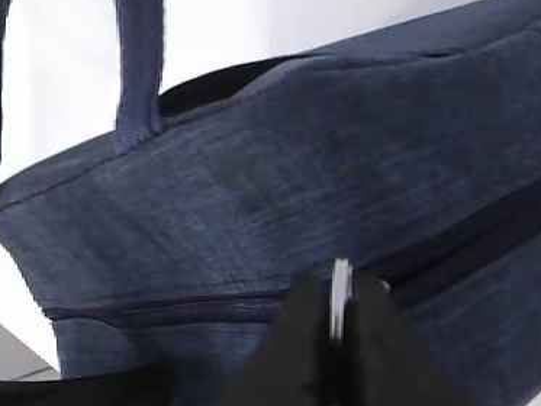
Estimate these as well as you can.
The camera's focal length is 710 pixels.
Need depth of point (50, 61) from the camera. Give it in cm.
about 63.2 centimeters
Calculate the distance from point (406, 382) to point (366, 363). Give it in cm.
about 0.7 centimeters
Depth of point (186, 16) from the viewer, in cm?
about 48.9 centimeters
